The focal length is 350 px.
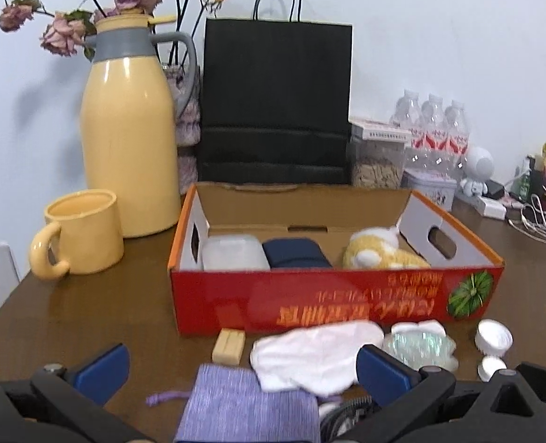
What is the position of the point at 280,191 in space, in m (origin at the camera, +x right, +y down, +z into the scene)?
(0.011, -0.042, 0.486)

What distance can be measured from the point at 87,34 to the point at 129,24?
0.104 metres

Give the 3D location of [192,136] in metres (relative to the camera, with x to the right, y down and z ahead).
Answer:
(-0.139, -0.151, 0.593)

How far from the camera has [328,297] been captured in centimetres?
28.6

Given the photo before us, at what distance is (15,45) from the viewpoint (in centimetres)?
56.1

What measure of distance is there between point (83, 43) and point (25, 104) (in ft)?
1.112

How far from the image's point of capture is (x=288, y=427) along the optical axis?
0.198 meters

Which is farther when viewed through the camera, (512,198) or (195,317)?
(512,198)

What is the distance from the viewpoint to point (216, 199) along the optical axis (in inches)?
18.82

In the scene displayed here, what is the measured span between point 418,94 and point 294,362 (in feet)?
2.091

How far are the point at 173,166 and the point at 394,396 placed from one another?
45.2 centimetres

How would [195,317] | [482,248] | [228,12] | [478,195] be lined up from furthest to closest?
1. [478,195]
2. [228,12]
3. [482,248]
4. [195,317]

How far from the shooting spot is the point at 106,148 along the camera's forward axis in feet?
1.368

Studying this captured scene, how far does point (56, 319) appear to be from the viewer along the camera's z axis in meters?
0.295

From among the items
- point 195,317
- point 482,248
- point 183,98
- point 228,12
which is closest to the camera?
point 195,317

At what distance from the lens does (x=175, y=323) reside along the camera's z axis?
12.16 inches

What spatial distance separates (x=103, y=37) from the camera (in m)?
0.385

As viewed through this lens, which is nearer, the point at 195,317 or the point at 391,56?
the point at 195,317

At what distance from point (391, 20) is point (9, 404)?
2.657 ft

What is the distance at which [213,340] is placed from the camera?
0.292 m

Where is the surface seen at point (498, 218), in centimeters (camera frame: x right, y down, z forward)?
(49.5, -2.2, 65.1)

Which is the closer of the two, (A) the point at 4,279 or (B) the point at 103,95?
(B) the point at 103,95

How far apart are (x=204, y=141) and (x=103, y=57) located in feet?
0.807
